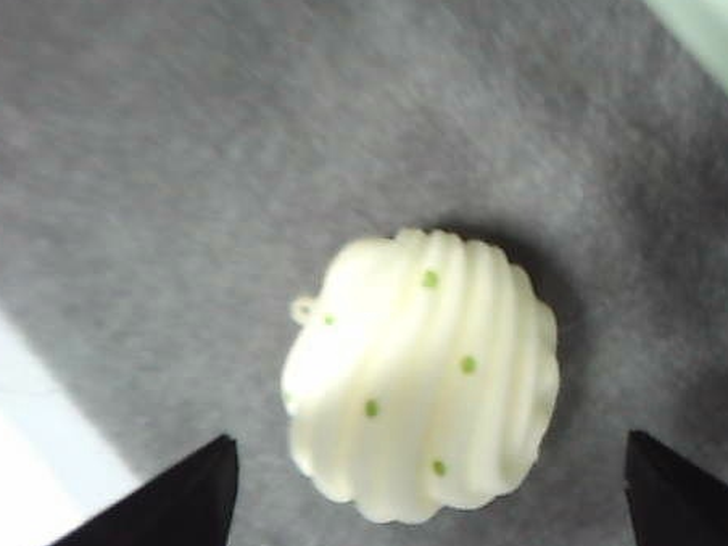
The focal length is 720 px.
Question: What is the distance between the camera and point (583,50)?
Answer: Depth: 142 millimetres.

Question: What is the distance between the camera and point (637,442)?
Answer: Depth: 114 millimetres.

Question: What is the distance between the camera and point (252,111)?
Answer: Depth: 160 millimetres.

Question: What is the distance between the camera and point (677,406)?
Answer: Depth: 143 millimetres.

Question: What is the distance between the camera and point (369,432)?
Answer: Depth: 129 millimetres.

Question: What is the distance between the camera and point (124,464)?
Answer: Depth: 174 millimetres.

